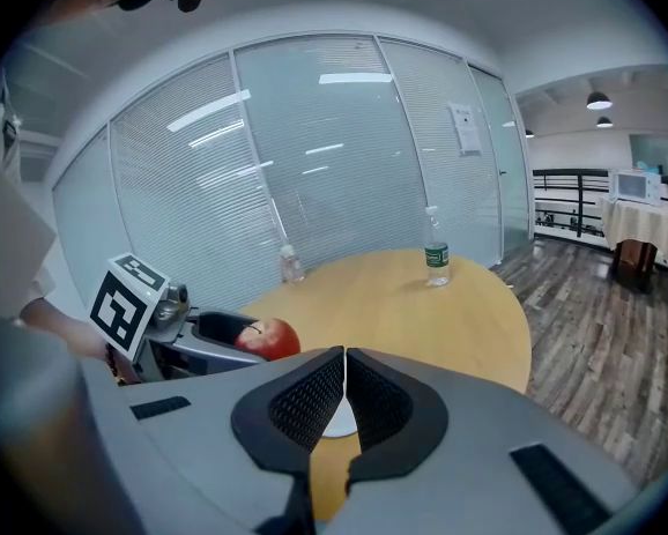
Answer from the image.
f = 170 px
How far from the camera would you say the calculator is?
Not found.
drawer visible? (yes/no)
No.
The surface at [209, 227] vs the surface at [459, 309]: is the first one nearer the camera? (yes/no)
No.
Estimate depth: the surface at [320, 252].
~1.097 meters.
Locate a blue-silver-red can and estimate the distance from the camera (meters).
Blue-silver-red can not found.
